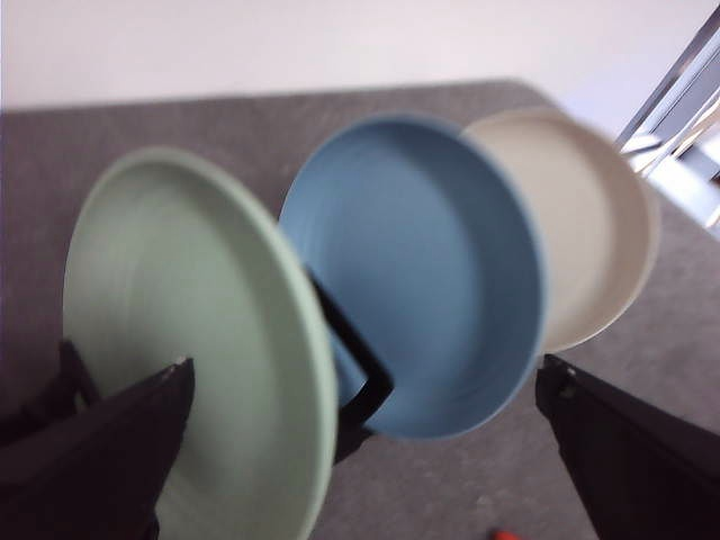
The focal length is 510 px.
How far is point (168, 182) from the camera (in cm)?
22.9
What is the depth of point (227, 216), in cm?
21.1
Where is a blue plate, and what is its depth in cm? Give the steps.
Location: (408, 225)
Endpoints: (362, 123), (489, 417)
Apparent span = √((489 − 362)² + (417 − 123)²) = 320 px
Physical span ≈ 19.3 cm
Depth = focal length × physical span ÷ apparent span = 510 × 19.3 ÷ 320 = 30.8 cm
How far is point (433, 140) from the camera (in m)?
0.297
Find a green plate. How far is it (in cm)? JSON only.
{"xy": [181, 269], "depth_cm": 23.8}
